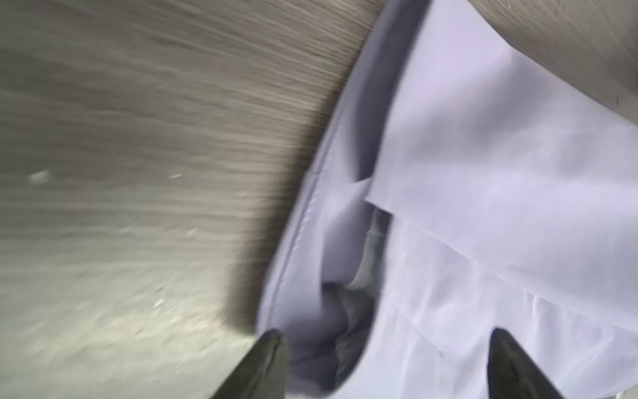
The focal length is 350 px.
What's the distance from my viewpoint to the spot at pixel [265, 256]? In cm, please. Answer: 17.3cm.
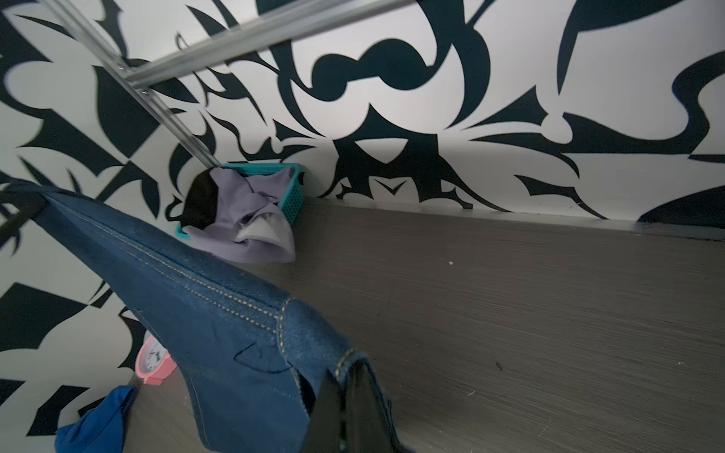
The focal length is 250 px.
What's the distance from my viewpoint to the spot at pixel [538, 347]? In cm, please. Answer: 39.5cm.
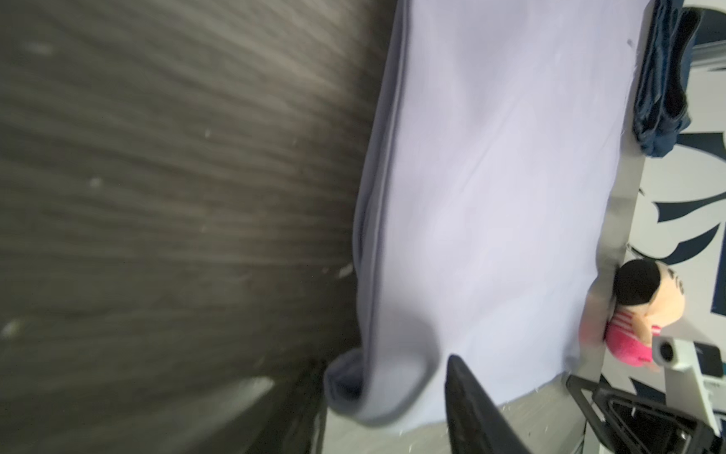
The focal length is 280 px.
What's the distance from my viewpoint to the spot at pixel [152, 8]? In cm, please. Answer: 5.7cm.
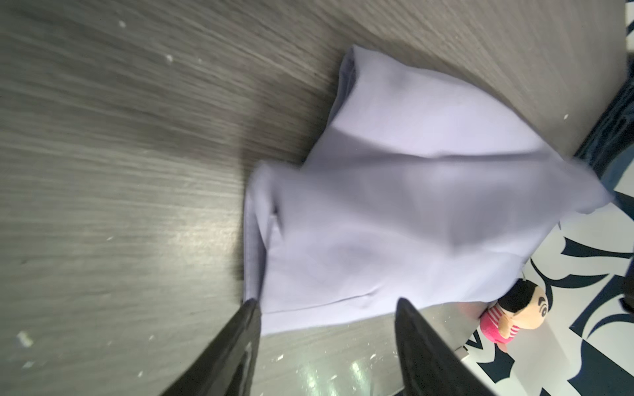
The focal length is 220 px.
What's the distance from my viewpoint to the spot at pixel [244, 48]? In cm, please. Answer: 9.8cm.
